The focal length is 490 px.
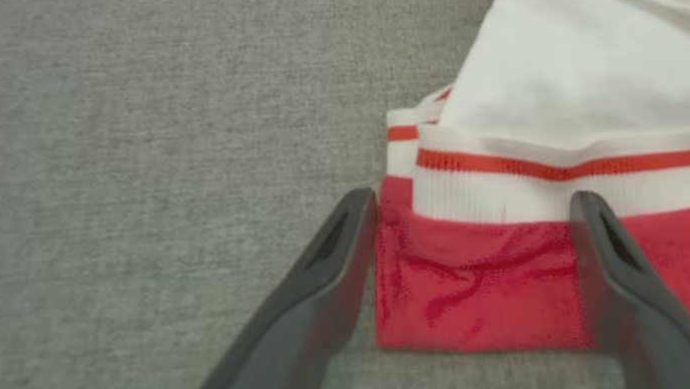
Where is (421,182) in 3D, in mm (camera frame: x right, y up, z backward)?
(16, 2, -99)

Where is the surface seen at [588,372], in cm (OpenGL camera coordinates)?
(4.6, -3.4, -8.6)

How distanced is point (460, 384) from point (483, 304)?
0.052 feet

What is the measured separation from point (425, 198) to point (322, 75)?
0.050 metres

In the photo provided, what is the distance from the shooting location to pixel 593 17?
0.106 metres

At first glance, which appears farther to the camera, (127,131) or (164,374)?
(127,131)

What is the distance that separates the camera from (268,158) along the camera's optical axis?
4.69 inches

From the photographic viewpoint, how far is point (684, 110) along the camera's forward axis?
0.095 metres

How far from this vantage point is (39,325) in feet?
0.349

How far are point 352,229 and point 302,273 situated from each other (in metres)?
0.013

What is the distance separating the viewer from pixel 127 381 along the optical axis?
9.8 cm

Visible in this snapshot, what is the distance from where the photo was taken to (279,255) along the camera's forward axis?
0.107 metres

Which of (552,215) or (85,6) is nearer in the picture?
(552,215)

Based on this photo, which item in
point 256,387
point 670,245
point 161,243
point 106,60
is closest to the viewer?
point 256,387

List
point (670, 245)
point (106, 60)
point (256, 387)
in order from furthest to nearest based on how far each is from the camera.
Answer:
1. point (106, 60)
2. point (670, 245)
3. point (256, 387)

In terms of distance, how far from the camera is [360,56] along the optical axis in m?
0.134

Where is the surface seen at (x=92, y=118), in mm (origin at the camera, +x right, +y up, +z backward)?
(-60, 18, -132)

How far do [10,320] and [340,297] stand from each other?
0.067m

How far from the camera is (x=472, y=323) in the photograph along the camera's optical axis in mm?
93

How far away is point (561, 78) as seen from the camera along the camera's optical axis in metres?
0.099

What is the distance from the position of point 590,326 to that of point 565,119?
0.143ft

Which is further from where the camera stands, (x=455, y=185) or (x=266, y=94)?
(x=266, y=94)
